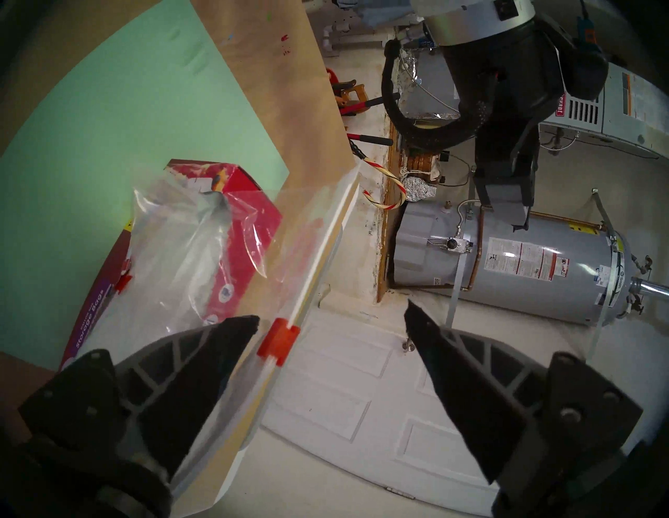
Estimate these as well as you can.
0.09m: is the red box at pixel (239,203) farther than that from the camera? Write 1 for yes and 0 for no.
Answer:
1
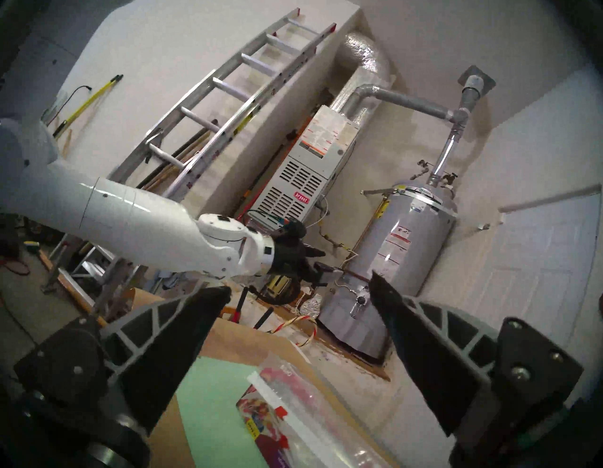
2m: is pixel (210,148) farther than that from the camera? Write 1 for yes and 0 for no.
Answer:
0
